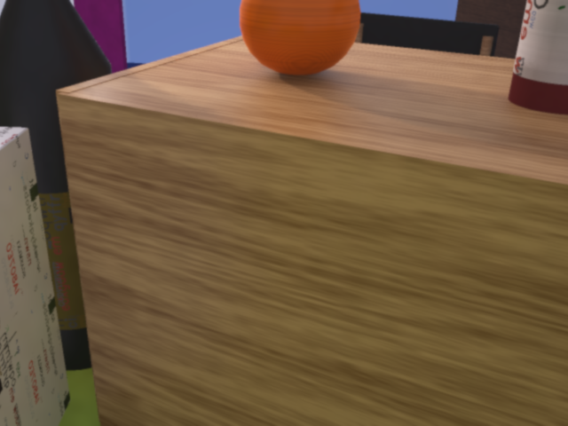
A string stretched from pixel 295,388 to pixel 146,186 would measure one hundred thirty-five millimetres.
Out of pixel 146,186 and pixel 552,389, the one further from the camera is pixel 146,186.
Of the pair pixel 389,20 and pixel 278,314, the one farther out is pixel 389,20.
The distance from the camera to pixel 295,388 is three hundred twenty-nine millimetres.
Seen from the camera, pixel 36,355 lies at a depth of three hundred eighty-three millimetres.
